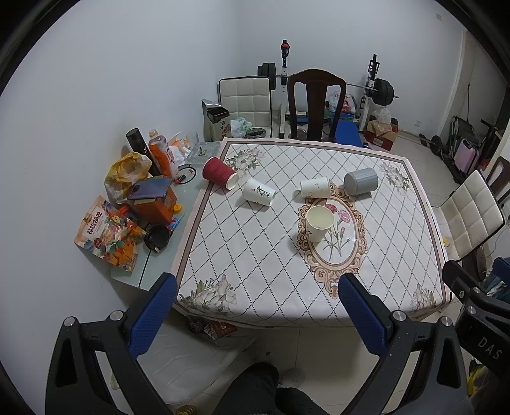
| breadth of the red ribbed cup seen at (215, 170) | 0.07 m. |
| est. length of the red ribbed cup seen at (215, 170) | 0.13 m. |
